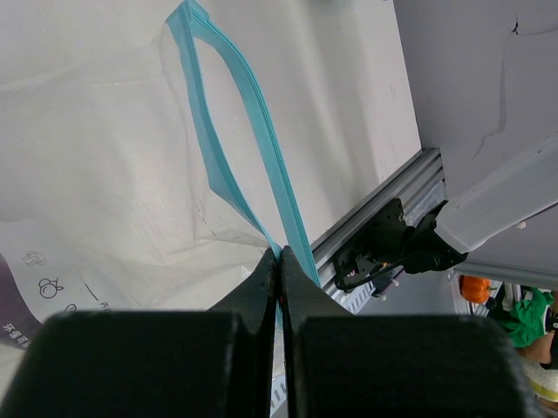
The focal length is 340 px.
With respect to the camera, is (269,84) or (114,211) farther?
(269,84)

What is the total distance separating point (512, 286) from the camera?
1.227 metres

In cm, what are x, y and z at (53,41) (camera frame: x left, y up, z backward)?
(17.1, 12.8, -25.3)

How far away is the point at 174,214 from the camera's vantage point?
33.1cm

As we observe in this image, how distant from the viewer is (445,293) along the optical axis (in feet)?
2.618

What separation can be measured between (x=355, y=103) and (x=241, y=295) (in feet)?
1.595

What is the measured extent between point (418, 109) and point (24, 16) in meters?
0.673

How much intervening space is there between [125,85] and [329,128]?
0.278 meters

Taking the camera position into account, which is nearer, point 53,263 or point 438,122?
point 53,263

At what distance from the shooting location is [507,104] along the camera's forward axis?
2.009 feet

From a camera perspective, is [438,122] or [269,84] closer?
[269,84]

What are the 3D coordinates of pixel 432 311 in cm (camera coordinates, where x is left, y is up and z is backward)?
(-33.1, -22.0, -74.7)

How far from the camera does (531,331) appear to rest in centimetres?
122.5

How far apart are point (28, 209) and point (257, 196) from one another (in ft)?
0.710

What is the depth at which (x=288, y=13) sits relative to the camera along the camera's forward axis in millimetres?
415

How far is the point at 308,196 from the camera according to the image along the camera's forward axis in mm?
457

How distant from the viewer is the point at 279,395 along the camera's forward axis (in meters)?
0.093
